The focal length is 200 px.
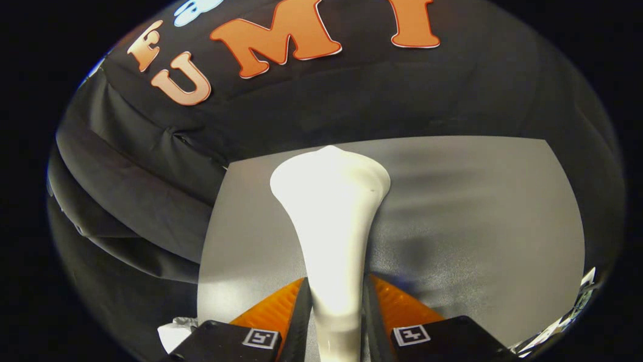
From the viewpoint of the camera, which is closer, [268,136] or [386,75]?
[386,75]

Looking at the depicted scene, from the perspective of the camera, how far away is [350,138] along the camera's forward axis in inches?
38.61

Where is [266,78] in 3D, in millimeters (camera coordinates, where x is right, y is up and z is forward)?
(-241, 502, 704)

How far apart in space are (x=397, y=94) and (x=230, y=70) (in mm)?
729

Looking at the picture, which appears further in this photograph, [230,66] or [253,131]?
[253,131]

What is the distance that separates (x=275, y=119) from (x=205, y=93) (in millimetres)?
424

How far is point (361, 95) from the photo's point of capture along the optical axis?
2.471 ft

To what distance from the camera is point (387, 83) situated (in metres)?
0.680

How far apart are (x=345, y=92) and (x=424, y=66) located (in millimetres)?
363

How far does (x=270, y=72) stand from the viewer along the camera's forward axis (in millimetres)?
676

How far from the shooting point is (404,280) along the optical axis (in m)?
0.140

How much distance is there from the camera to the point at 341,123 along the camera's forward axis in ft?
2.976

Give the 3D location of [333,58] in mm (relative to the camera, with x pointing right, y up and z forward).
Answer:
(34, 542, 609)

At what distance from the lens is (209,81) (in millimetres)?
686

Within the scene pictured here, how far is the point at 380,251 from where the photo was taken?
6.46 inches

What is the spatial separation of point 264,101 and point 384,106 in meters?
0.543

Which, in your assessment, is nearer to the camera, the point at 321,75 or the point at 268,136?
the point at 321,75

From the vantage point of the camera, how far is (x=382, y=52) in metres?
0.551

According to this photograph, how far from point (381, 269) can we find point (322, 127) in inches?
34.87

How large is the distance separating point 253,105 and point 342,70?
0.454 metres

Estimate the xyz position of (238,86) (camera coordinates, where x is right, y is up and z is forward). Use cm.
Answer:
(-38.5, 49.9, 73.1)
